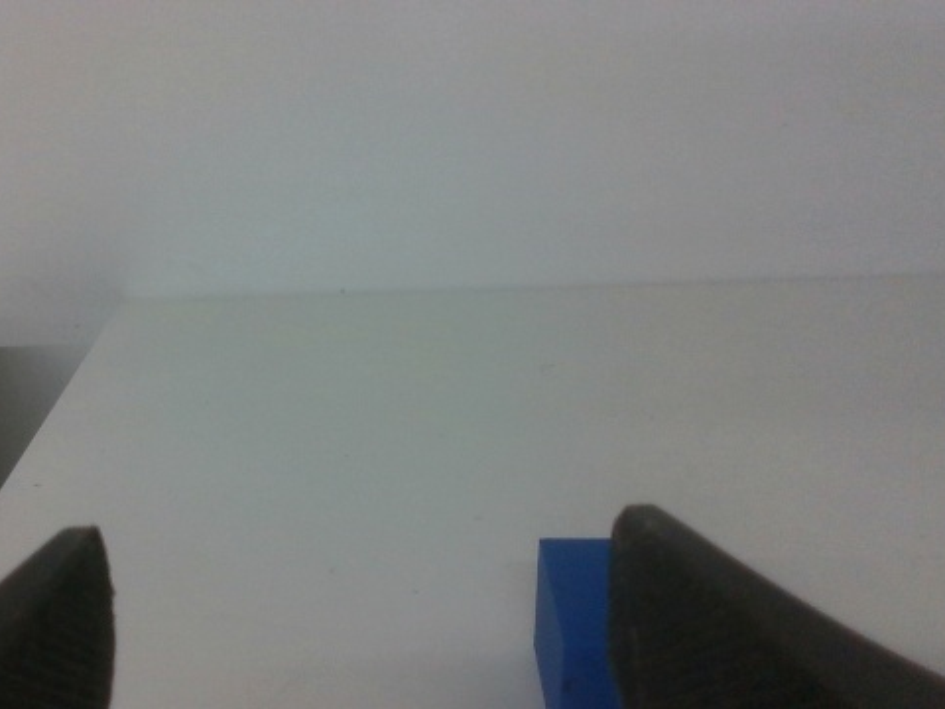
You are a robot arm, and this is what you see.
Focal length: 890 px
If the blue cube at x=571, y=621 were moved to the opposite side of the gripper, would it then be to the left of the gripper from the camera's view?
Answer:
yes
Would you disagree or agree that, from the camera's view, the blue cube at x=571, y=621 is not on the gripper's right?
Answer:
disagree
